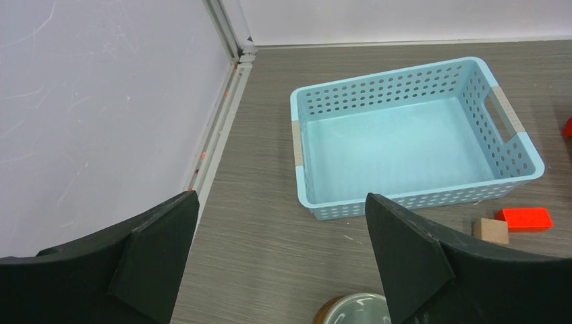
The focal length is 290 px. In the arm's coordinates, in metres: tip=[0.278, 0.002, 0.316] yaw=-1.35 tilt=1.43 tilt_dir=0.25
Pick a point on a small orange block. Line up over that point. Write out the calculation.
Small orange block: pixel (527, 219)
Where the gripper would land: (324, 290)
Offset right in the image: about 0.267 m
Offset up in the image: about 0.069 m
Image right, in the arm's axes = (cos(yaw), sin(yaw)) = (cos(-1.35), sin(-1.35)) = (0.219, -0.976)
Image up, in the arm's axes = (-sin(yaw), cos(yaw)) = (0.976, 0.219)
Move = offset right * image right + offset up * image up = 0.267 * (0.219, -0.976) + 0.069 * (0.976, 0.219) = (0.126, -0.245) m
Target = tip + move = (0.278, 0.002) + (0.126, -0.245) = (0.404, -0.243) m
Distance to move = sqrt(0.126^2 + (-0.245)^2) = 0.276 m
Lined up to begin with (within 0.02 m)? 0.276 >= 0.02, so no
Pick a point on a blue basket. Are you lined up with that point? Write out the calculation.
Blue basket: pixel (398, 138)
Where the gripper would land: (324, 290)
Offset right in the image: about 0.141 m
Offset up in the image: about 0.229 m
Image right, in the arm's axes = (cos(yaw), sin(yaw)) = (cos(-1.35), sin(-1.35)) = (0.219, -0.976)
Image up, in the arm's axes = (-sin(yaw), cos(yaw)) = (0.976, 0.219)
Move = offset right * image right + offset up * image up = 0.141 * (0.219, -0.976) + 0.229 * (0.976, 0.219) = (0.254, -0.087) m
Target = tip + move = (0.278, 0.002) + (0.254, -0.087) = (0.532, -0.085) m
Distance to move = sqrt(0.254^2 + (-0.087)^2) = 0.268 m
Lined up (within 0.02 m)? 0.268 >= 0.02, so no
